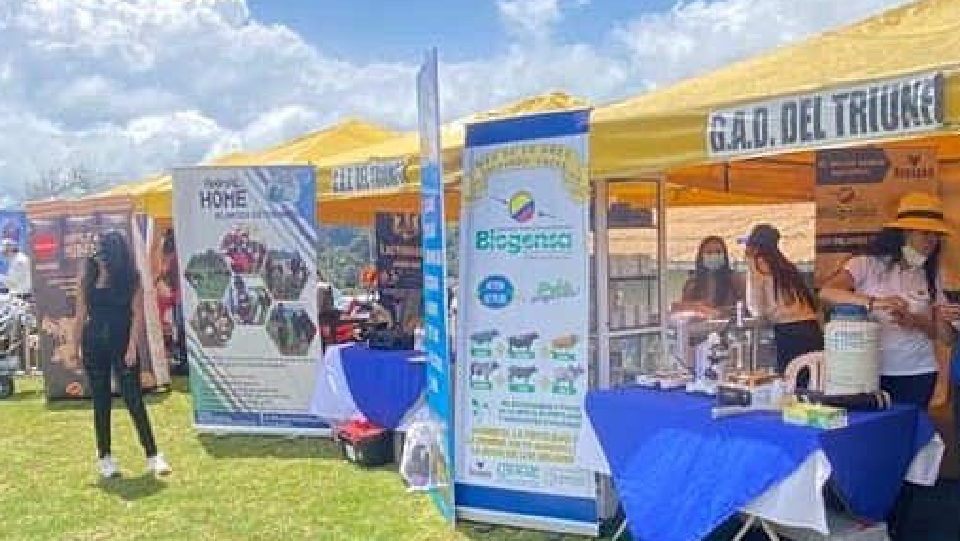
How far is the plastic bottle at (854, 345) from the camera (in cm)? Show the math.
Opposite edges: (851, 305), (850, 395)
Real span: about 34.7 cm
Span in the image = sqrt((851 - 850)^2 + (395 - 305)^2) = 90 px
Focal length: about 990 px
Distance = focal length * real span / span in the image = 990 * 34.7 / 90 = 381.7 cm
